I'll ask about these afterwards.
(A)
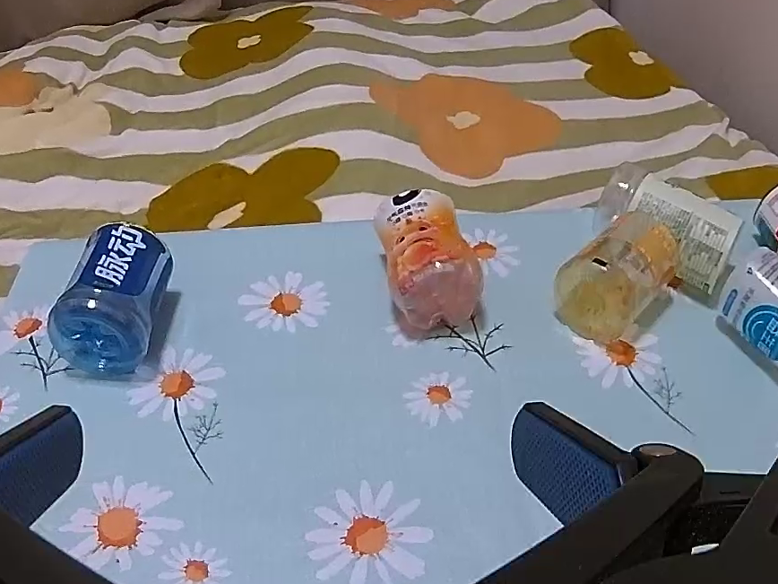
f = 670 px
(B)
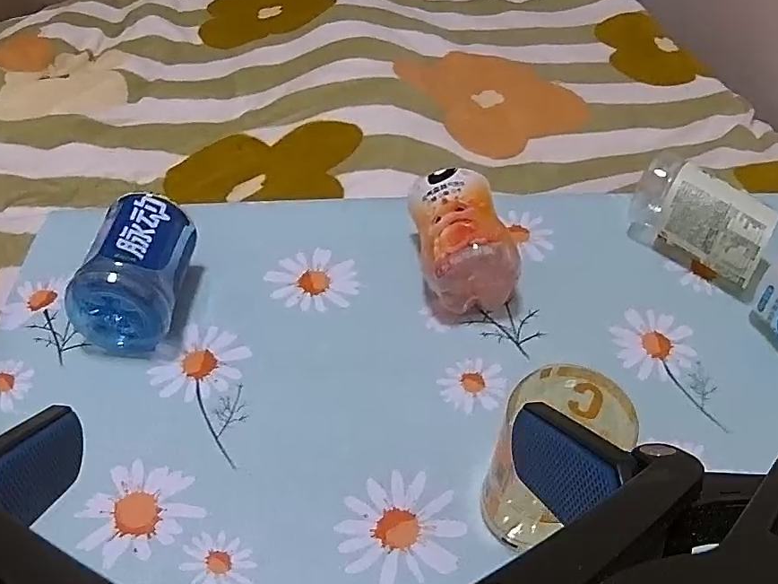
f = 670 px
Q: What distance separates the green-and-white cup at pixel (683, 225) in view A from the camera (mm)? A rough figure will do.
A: Approx. 416 millimetres.
